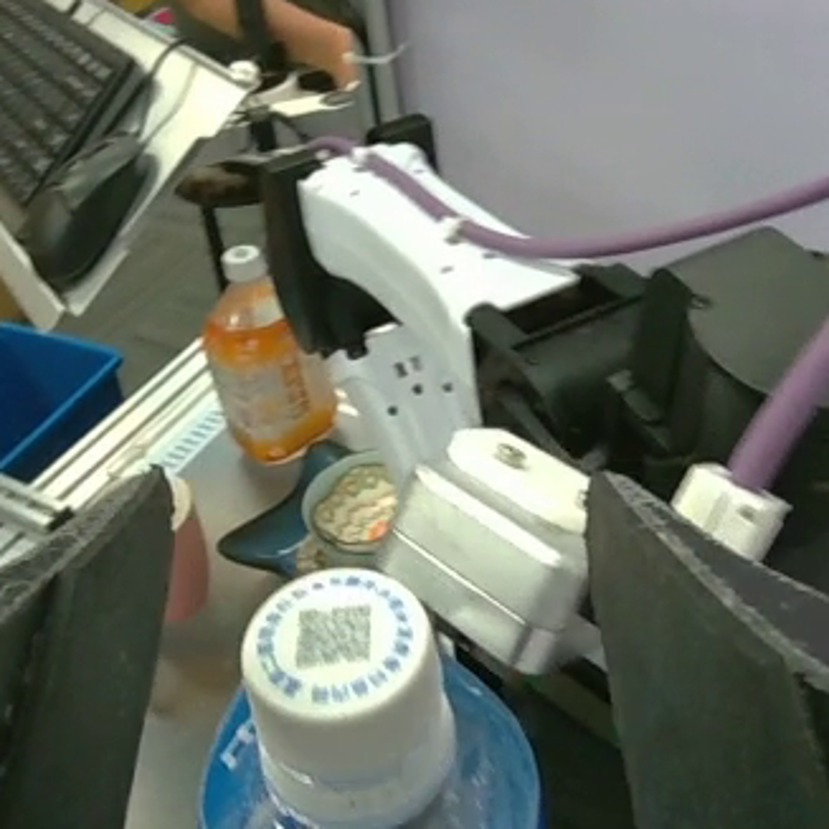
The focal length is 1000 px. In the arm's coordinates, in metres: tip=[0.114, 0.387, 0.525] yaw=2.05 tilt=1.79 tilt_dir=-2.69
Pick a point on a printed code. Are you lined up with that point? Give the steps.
Printed code: pixel (333, 637)
Spot straight below the gripper: (390, 562)
Gap right in the picture ≈ -0.009 m
Gap up in the picture ≈ -0.013 m
Picture right, in the arm's axes = (cos(yaw), sin(yaw)) = (cos(2.05), sin(2.05)) = (-0.461, 0.887)
Picture up, in the arm's axes = (-sin(yaw), cos(yaw)) = (-0.887, -0.461)
Move = gap right * picture right + gap up * picture up = -0.009 * (-0.461, 0.887) + (-0.013) * (-0.887, -0.461) = (0.016, -0.002) m
Goal = tip + move = (0.114, 0.387) + (0.016, -0.002) = (0.130, 0.385) m
Length of the move = sqrt(0.016^2 + (-0.002)^2) = 0.016 m
Lined up (within 0.02 m)? 0.016 < 0.02, so yes
